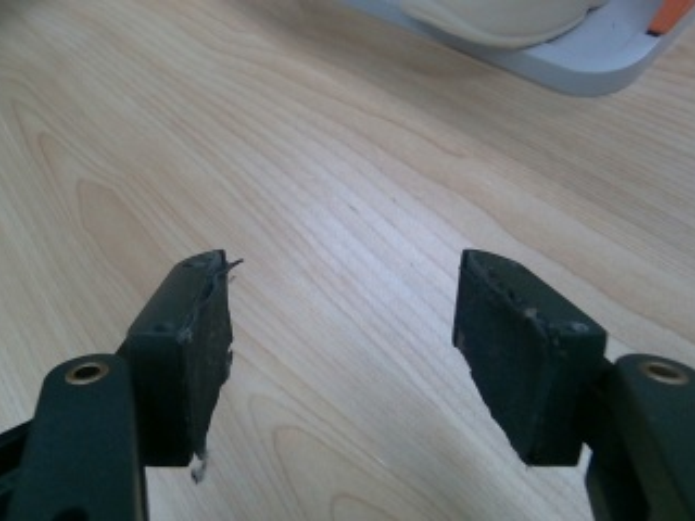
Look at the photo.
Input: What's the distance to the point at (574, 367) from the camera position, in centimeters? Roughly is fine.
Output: 7 cm
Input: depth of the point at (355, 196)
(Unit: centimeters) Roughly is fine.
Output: 20 cm
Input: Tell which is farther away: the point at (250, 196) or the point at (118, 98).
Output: The point at (118, 98)
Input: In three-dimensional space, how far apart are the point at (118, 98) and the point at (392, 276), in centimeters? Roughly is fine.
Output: 20 cm
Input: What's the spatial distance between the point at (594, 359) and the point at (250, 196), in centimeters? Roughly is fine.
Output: 17 cm
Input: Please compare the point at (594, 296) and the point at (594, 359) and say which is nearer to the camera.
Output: The point at (594, 359)
